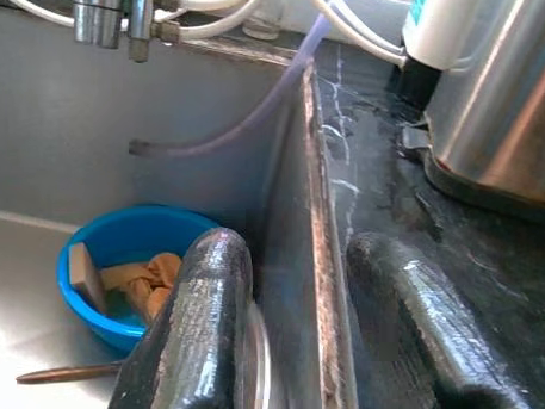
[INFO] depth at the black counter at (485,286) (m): 0.19
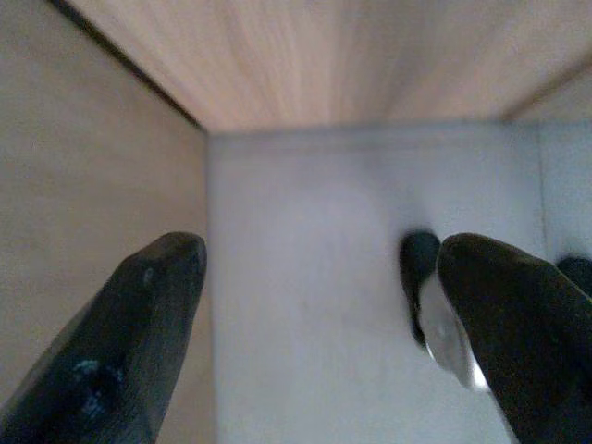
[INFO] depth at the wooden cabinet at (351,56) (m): 0.38
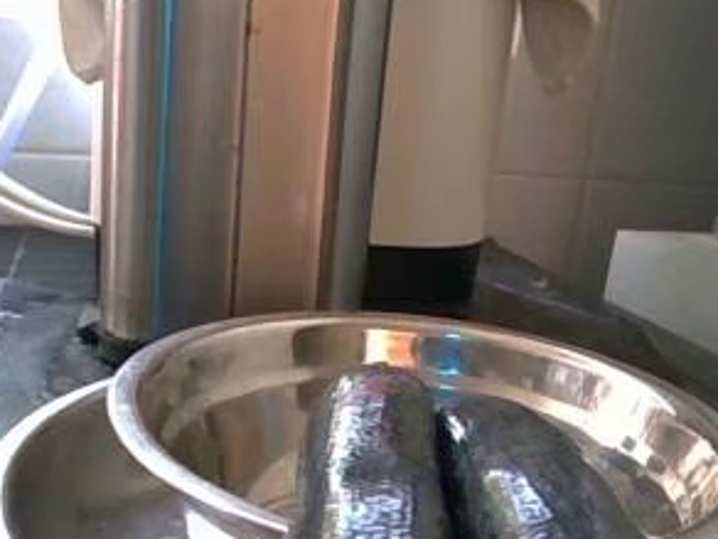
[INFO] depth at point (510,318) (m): 0.51
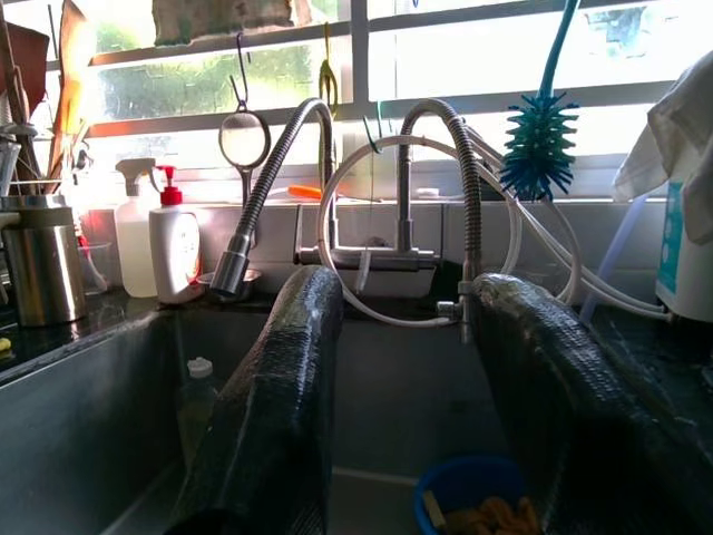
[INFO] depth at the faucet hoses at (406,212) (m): 0.53
